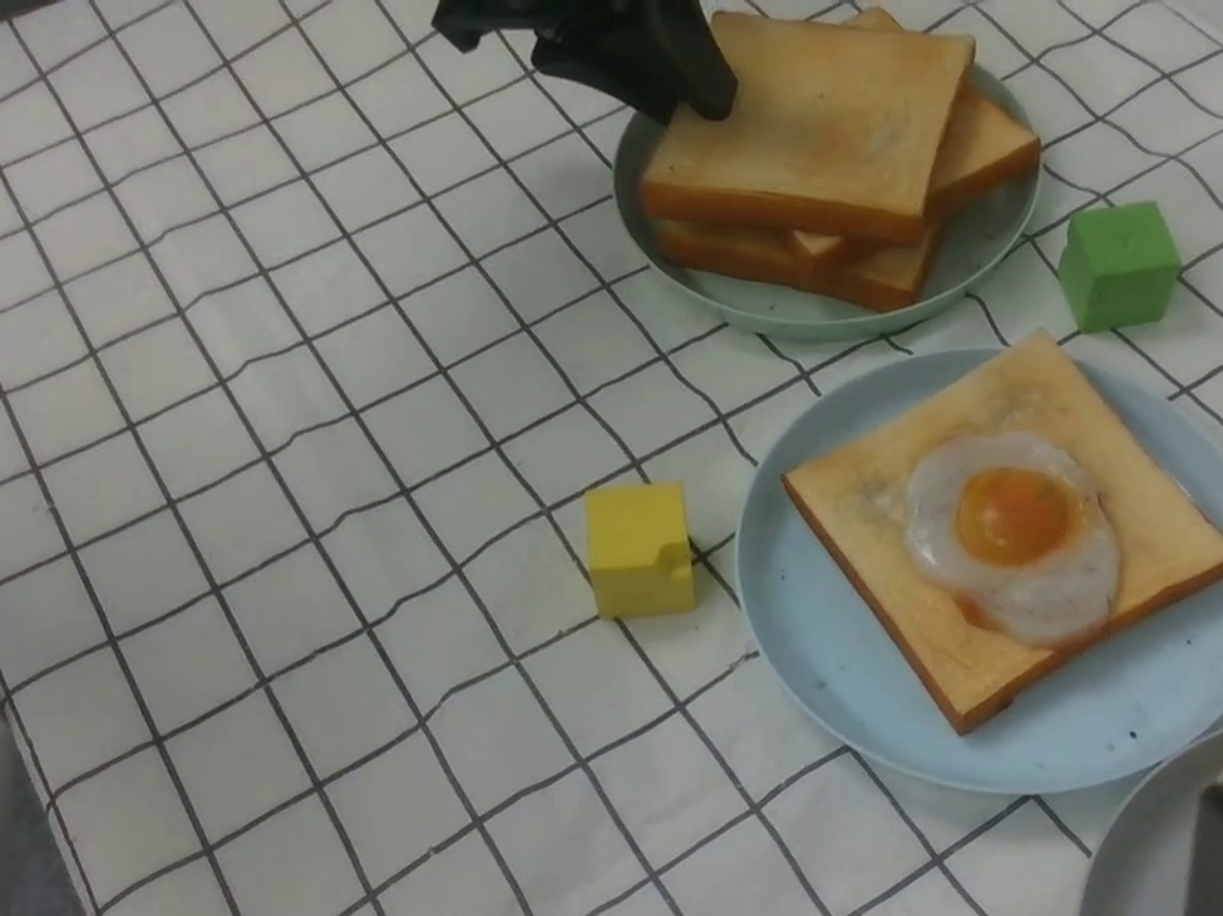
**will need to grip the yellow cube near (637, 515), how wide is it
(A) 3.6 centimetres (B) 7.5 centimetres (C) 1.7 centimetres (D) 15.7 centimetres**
A

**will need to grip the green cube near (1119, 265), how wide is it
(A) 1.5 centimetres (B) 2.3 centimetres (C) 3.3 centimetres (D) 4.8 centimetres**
D

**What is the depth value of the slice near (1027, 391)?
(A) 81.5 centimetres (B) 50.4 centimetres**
B

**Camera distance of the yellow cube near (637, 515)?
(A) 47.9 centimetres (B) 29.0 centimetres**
A

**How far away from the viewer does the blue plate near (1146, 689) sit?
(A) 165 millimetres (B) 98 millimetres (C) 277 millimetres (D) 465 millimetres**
D

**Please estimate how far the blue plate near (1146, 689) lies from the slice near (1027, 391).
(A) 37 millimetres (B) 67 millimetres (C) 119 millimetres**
C

